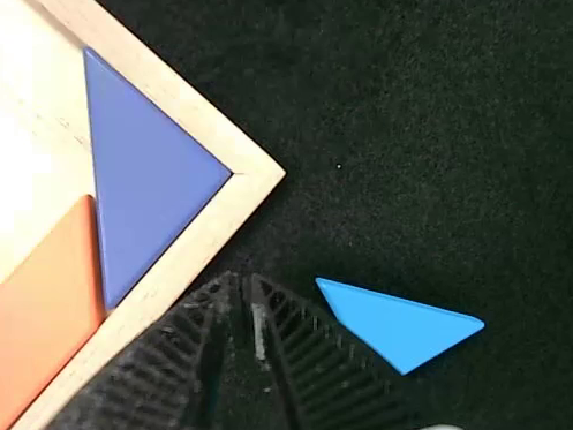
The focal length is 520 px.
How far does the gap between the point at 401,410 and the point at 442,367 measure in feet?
0.232

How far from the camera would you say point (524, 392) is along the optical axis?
155 millimetres

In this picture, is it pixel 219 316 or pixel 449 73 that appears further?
pixel 449 73

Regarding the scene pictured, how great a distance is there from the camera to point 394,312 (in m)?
0.140

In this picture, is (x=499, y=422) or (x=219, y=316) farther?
(x=499, y=422)

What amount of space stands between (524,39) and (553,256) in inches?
2.46

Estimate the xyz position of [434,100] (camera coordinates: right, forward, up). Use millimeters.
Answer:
(41, 148, 32)

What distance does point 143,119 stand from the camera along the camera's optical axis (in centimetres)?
13.8

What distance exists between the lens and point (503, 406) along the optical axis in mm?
154

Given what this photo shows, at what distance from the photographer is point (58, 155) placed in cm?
13.9

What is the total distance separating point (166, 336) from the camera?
10.7 centimetres

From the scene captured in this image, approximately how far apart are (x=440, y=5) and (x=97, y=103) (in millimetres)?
97

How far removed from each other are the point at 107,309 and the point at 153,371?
50 millimetres

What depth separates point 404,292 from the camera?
0.150 metres

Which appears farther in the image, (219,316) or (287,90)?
(287,90)

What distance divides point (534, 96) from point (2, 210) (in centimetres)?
14.9

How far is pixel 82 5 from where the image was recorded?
5.42 inches

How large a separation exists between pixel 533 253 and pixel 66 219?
130 mm

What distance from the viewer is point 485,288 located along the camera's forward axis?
0.498 ft

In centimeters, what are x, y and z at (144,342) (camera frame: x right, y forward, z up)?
(-2.8, 10.5, -2.6)

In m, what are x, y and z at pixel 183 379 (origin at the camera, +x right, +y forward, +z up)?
(-0.018, 0.094, -0.030)
